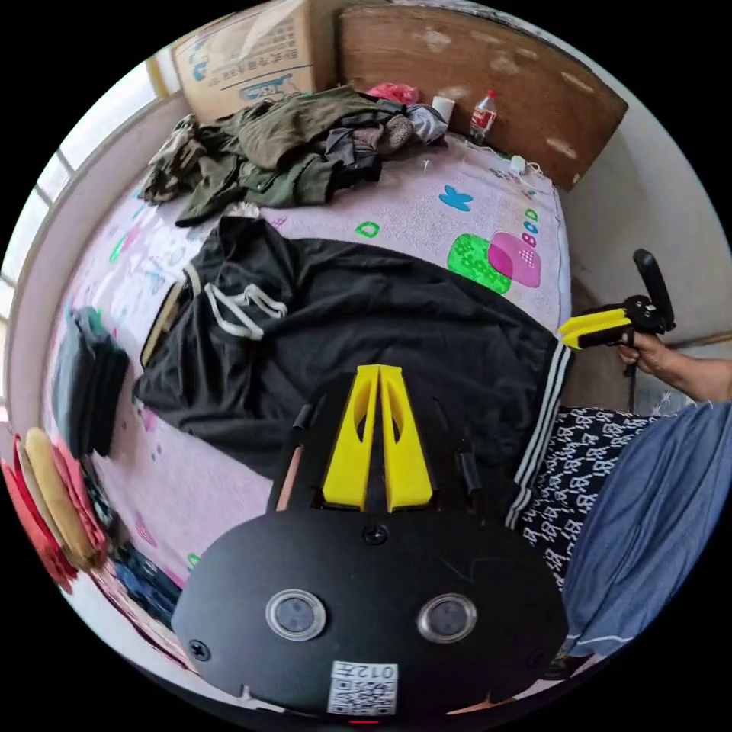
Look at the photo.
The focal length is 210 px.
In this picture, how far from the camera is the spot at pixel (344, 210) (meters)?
0.357m.
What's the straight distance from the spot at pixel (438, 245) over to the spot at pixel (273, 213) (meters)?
0.352m.
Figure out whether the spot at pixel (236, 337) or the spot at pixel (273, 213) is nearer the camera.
The spot at pixel (236, 337).
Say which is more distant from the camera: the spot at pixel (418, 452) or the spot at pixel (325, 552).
The spot at pixel (418, 452).
